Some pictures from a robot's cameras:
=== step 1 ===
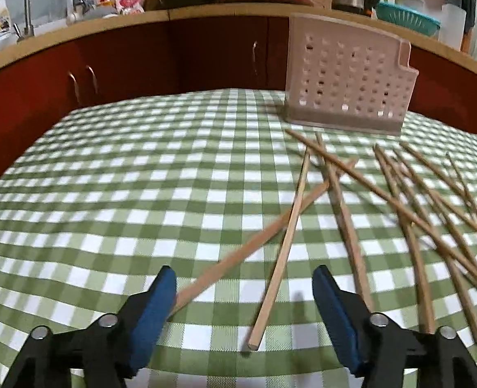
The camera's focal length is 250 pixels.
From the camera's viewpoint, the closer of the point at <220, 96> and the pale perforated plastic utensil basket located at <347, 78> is the pale perforated plastic utensil basket located at <347, 78>.
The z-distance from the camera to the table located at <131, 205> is 19.2 centimetres.
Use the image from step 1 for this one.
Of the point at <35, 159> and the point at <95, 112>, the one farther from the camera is the point at <95, 112>.
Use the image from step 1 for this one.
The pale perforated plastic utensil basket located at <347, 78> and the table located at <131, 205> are 27.9 centimetres apart.
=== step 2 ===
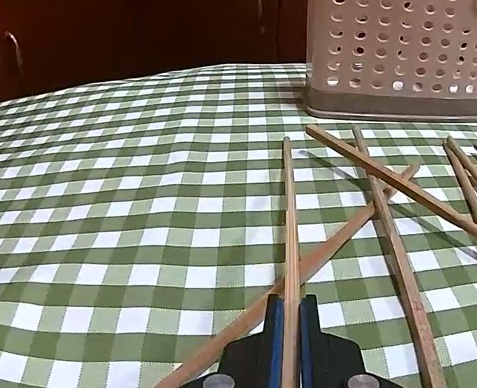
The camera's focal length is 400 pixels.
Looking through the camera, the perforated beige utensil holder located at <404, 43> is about 28.4 centimetres away.
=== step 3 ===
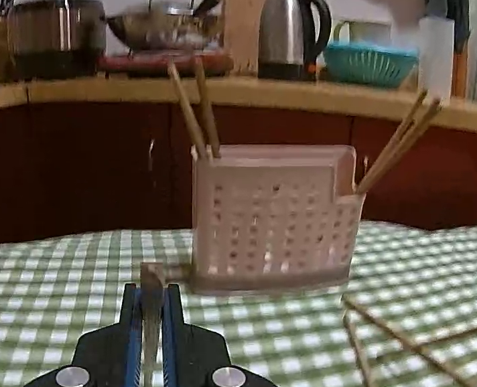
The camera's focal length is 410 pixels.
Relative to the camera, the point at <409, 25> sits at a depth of 118.1 centimetres.
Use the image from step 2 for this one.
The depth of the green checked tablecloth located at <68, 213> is 24.0 centimetres.
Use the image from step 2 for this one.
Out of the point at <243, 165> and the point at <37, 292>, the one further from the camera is the point at <243, 165>.
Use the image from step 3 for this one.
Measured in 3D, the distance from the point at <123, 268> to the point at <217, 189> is 16.4 centimetres.
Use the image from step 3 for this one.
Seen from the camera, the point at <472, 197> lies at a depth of 77.1 centimetres.
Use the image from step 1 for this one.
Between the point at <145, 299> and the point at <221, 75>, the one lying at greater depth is the point at <221, 75>.
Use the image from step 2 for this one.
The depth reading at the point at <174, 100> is 37.7 centimetres.
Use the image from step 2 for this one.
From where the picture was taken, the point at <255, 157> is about 28.0 centimetres away.
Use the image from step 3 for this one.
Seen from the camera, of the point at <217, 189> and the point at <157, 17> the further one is the point at <157, 17>.
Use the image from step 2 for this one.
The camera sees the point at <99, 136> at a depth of 32.7 centimetres.
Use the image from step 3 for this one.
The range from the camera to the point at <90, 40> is 101.0 centimetres.
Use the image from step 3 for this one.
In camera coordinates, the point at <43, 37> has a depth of 91.5 centimetres.
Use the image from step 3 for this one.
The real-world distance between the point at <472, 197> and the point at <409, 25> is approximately 67.9 centimetres.
